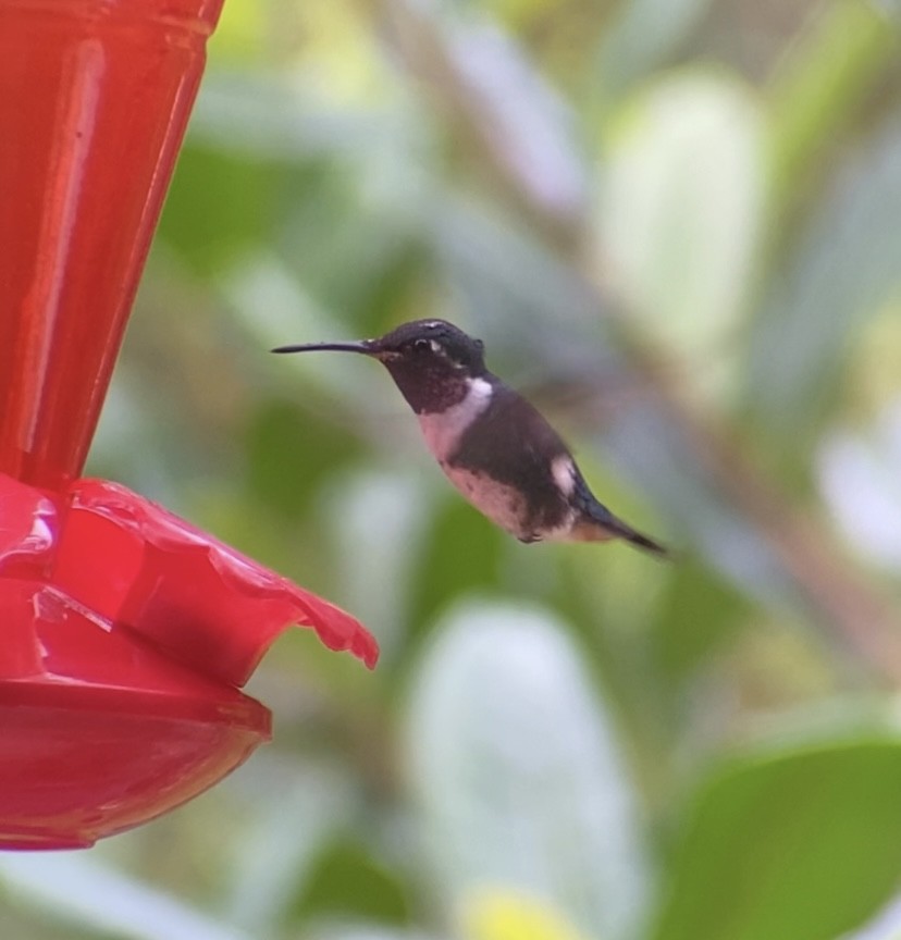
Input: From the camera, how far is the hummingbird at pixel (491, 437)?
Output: 366mm
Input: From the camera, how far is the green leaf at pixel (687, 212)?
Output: 743mm
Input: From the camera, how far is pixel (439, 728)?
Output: 574mm
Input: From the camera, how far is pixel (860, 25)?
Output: 739mm
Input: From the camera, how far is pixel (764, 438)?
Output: 703mm
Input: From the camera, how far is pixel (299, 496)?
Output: 770mm
